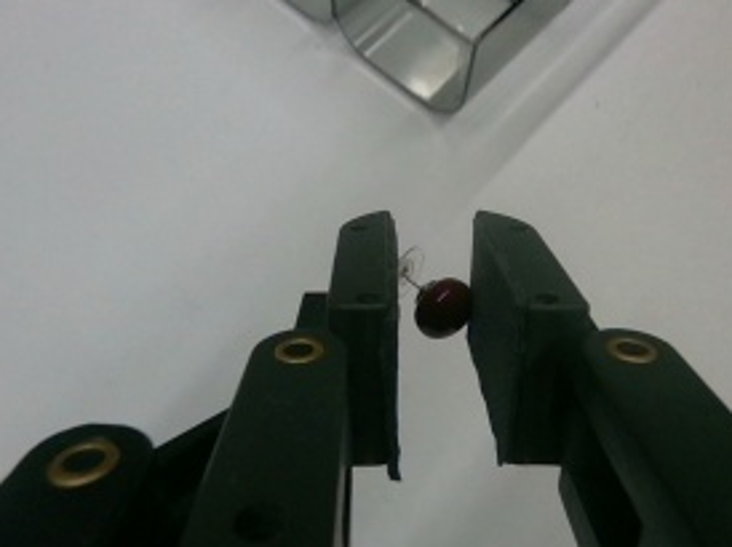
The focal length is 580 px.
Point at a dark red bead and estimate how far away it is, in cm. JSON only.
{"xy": [444, 294], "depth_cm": 10.7}
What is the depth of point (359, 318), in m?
0.082
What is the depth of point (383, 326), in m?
0.082
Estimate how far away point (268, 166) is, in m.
0.210
